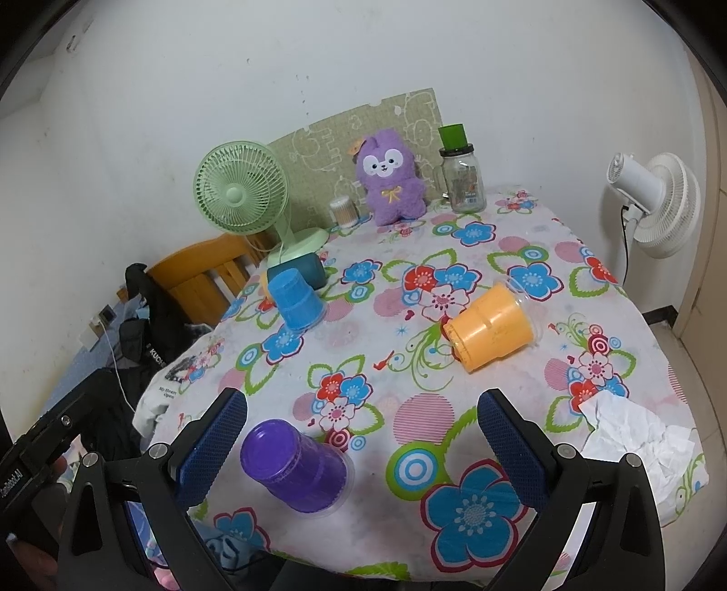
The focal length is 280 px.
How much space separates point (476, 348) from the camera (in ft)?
0.770

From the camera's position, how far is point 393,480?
207mm

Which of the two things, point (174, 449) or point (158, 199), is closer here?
point (174, 449)

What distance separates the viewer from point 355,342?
1.176ft

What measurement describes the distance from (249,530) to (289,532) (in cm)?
4.8

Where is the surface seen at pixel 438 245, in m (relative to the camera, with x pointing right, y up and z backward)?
(0.137, 0.117, -0.474)

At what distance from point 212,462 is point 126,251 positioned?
1.298 meters

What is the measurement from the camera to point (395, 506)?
0.187 metres

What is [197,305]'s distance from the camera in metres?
0.982

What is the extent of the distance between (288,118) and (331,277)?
0.444 meters

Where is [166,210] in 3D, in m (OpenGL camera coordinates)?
(-0.677, 0.350, -0.752)

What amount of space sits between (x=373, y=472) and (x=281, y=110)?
2.492ft

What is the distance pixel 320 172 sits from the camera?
659 millimetres

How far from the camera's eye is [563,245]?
1.146 feet

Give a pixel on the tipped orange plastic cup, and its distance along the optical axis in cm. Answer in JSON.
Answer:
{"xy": [492, 327], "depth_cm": 22.8}

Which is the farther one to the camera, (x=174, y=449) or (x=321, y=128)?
(x=321, y=128)

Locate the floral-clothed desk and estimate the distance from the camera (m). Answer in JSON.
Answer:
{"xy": [454, 423], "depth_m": 0.228}

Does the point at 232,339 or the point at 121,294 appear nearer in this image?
the point at 232,339

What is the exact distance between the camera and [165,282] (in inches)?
36.17
